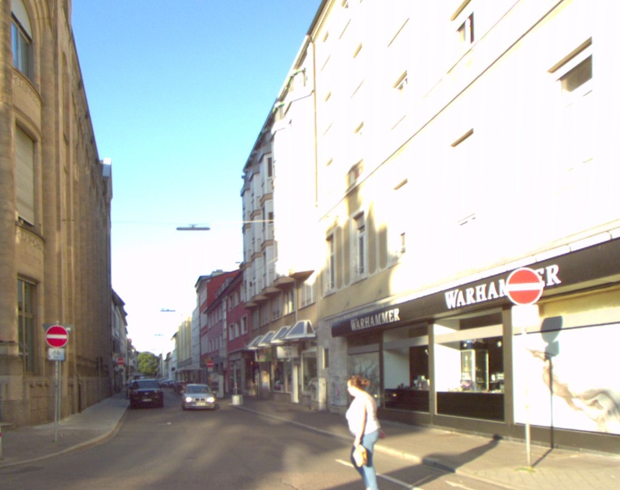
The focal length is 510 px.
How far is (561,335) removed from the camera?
34.5 feet

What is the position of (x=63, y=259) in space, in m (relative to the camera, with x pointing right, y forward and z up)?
(-10.05, 20.21, -0.50)

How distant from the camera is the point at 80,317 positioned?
86.3ft

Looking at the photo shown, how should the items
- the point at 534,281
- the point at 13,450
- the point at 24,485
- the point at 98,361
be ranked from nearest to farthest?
the point at 24,485 < the point at 534,281 < the point at 13,450 < the point at 98,361

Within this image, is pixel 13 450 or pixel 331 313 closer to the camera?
pixel 13 450

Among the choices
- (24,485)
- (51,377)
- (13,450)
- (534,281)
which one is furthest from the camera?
(51,377)

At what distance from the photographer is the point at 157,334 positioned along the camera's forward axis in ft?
219

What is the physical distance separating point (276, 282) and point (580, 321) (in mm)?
22191

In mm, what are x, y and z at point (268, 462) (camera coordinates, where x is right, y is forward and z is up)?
(-851, 9808, -4360)

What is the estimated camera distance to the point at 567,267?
988 cm

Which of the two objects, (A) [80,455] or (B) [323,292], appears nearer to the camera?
(A) [80,455]

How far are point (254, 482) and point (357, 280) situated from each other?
12885 millimetres

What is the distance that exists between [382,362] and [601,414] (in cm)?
868

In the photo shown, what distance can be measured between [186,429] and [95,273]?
23.8 metres

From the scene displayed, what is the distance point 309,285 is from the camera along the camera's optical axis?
86.5 feet

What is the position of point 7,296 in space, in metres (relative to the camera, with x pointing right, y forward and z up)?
(-10.00, 15.97, -1.55)

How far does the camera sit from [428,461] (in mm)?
9875

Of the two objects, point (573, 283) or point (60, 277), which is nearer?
point (573, 283)

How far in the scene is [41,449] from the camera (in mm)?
11511

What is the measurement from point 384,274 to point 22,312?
13.0 meters

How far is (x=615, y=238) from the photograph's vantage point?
8610mm

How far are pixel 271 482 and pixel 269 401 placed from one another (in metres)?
22.6

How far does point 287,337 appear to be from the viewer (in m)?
24.6
